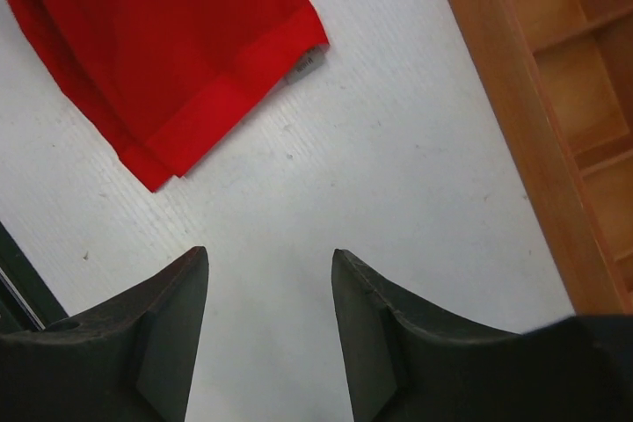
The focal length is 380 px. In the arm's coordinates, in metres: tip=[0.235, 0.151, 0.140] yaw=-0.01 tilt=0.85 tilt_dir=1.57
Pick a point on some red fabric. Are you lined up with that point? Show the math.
Red fabric: pixel (165, 66)
Spot straight below the gripper: (271, 231)
Offset right in the image ≈ -0.075 m
Offset up in the image ≈ 0.118 m
Image right, in the arm's axes = (cos(yaw), sin(yaw)) = (cos(-0.01), sin(-0.01)) = (1.000, -0.010)
Image up, in the arm's axes = (-sin(yaw), cos(yaw)) = (0.010, 1.000)
Move = offset right × image right + offset up × image up = -0.075 × (1.000, -0.010) + 0.118 × (0.010, 1.000) = (-0.074, 0.119) m
New position = tip + move = (0.235, 0.151) + (-0.074, 0.119) = (0.161, 0.270) m
Distance to move = √((-0.074)² + 0.119²) = 0.140 m
Lined up (within 0.02 m)? 0.140 ≥ 0.02, so no
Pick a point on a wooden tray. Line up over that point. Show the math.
Wooden tray: pixel (580, 109)
Spot straight below the gripper: (271, 231)
Offset right in the image ≈ 0.230 m
Offset up in the image ≈ 0.091 m
Image right, in the arm's axes = (cos(yaw), sin(yaw)) = (cos(-0.01), sin(-0.01)) = (1.000, -0.010)
Image up, in the arm's axes = (-sin(yaw), cos(yaw)) = (0.010, 1.000)
Move = offset right × image right + offset up × image up = 0.230 × (1.000, -0.010) + 0.091 × (0.010, 1.000) = (0.231, 0.089) m
New position = tip + move = (0.235, 0.151) + (0.231, 0.089) = (0.466, 0.240) m
Distance to move = √(0.231² + 0.089²) = 0.248 m
Lined up before the move (within 0.02 m)? 0.248 ≥ 0.02, so no
